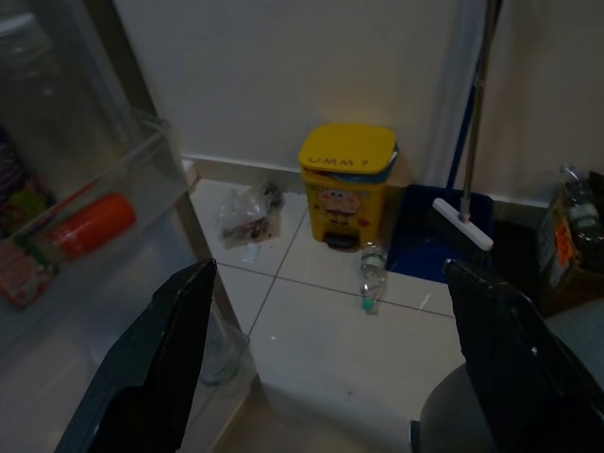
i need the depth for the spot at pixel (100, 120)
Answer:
Approx. 26.8 cm.
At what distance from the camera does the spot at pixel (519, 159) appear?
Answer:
Approx. 96.0 cm.
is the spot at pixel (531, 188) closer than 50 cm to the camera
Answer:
No.
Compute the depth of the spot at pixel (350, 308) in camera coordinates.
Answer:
Approx. 96.9 cm.
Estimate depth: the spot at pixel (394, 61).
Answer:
Approx. 87.6 cm.
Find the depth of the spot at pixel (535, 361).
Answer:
Approx. 6.9 cm.
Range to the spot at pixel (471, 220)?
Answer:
Approx. 103.1 cm.
